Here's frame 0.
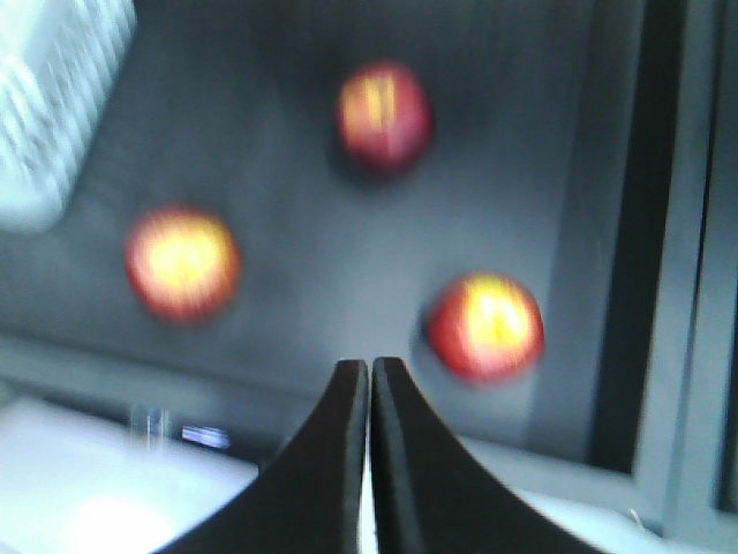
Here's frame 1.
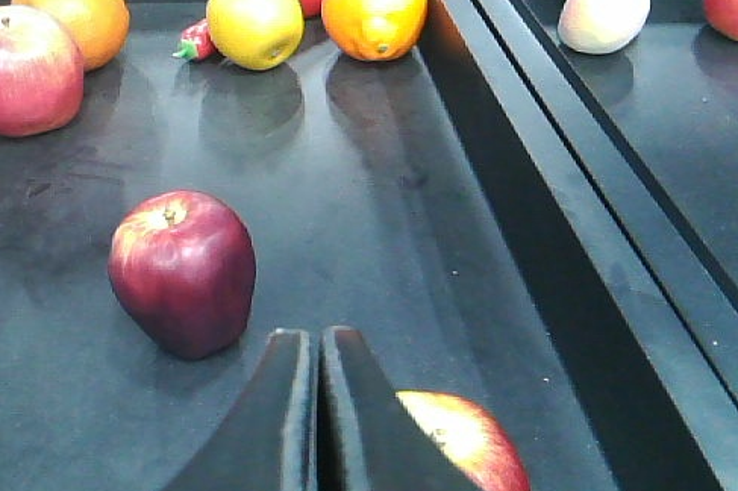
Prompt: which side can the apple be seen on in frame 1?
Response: left

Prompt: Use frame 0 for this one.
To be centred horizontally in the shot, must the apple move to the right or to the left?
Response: left

